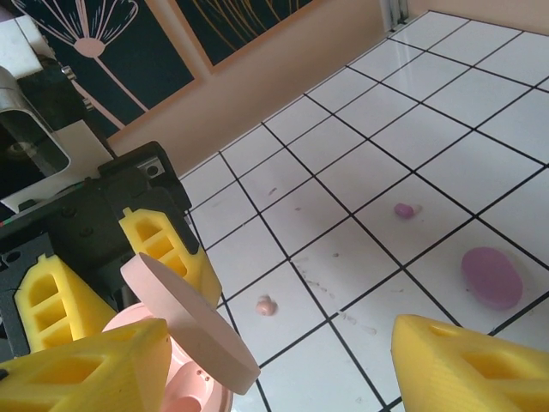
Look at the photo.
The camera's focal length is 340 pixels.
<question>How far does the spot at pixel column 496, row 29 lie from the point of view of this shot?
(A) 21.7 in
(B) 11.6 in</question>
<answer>A</answer>
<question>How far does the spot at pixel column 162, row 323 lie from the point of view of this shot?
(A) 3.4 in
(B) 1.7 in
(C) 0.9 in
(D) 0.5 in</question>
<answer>A</answer>
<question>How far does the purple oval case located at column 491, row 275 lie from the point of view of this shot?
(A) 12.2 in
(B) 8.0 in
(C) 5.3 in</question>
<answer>A</answer>
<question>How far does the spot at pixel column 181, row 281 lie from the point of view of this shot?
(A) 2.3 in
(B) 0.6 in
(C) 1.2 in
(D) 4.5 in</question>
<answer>D</answer>
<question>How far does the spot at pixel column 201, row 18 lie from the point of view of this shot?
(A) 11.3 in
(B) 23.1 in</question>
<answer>B</answer>
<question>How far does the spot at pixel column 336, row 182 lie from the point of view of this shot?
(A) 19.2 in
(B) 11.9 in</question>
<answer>A</answer>
